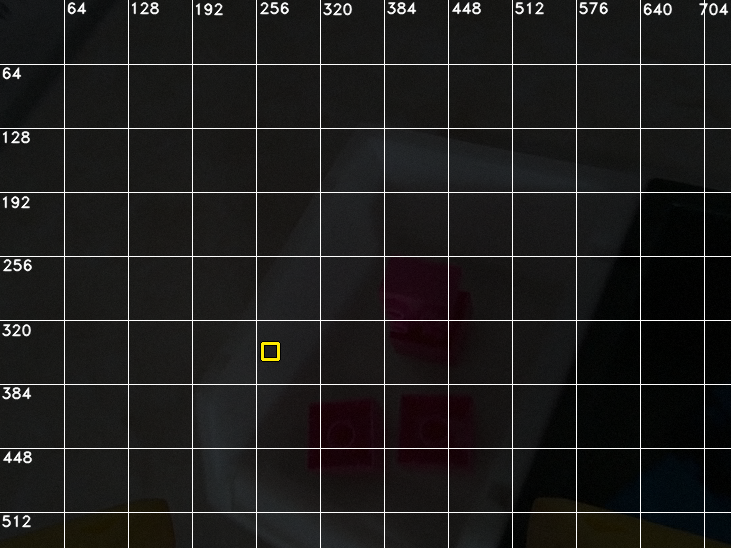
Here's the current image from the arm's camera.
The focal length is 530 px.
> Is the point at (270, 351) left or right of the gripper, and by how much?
3.3 cm left.
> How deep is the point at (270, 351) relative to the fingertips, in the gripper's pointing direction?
About 12.8 cm.
